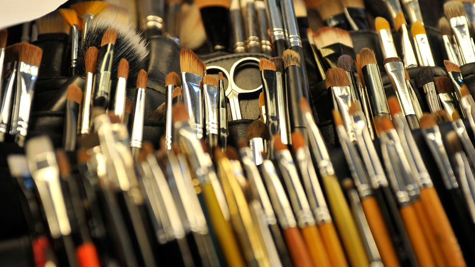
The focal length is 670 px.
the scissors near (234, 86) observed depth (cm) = 39.4
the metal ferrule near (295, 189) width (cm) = 0.6
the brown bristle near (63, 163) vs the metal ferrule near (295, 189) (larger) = metal ferrule
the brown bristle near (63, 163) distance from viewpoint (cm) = 26.9
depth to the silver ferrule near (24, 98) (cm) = 33.0
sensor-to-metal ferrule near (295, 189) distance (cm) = 27.7
